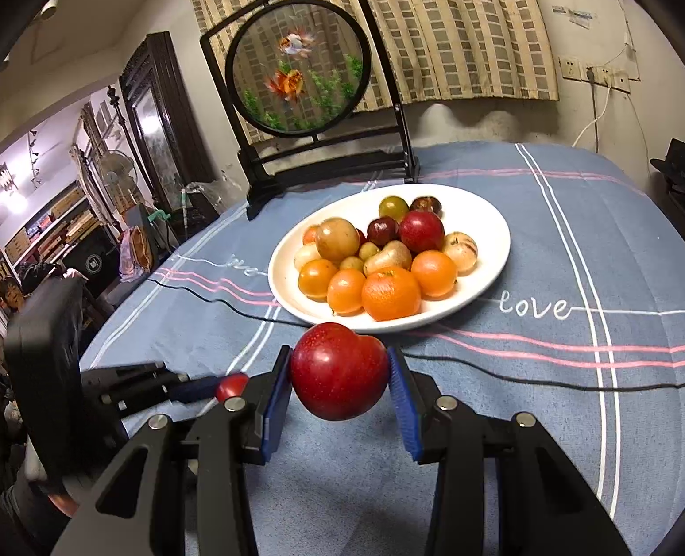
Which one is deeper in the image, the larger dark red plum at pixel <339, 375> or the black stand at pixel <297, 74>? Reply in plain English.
The black stand is farther.
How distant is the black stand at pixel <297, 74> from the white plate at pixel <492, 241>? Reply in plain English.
Looks like 440 millimetres.
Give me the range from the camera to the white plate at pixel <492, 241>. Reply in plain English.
Looks like 234 millimetres.
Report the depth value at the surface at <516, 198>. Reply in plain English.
Depth: 299 millimetres.
